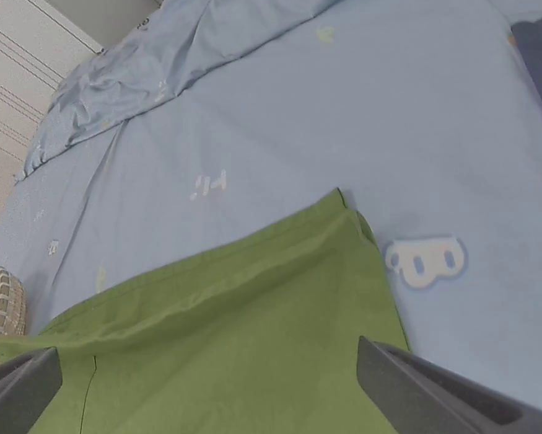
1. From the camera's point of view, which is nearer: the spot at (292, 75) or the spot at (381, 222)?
The spot at (381, 222)
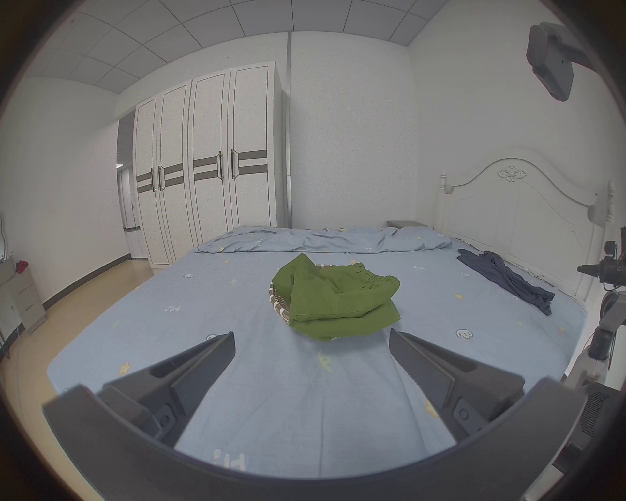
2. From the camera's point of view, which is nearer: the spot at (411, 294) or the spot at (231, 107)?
The spot at (411, 294)
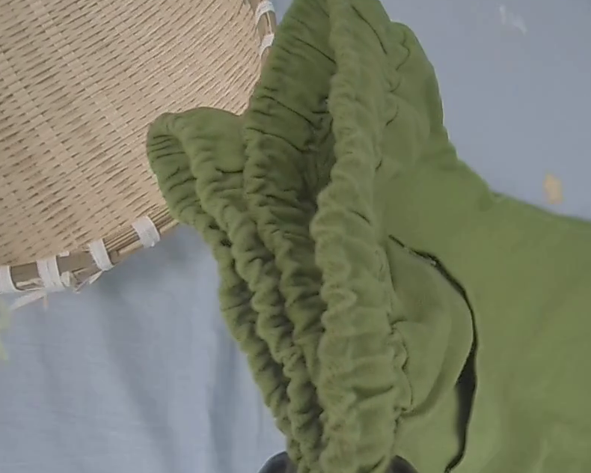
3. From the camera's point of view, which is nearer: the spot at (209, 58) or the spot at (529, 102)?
The spot at (209, 58)
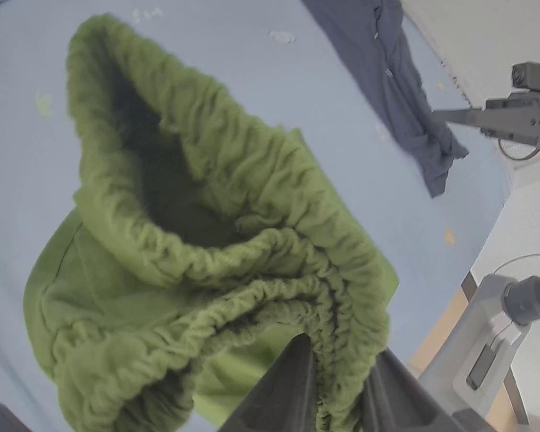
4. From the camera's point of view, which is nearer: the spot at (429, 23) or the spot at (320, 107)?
The spot at (320, 107)
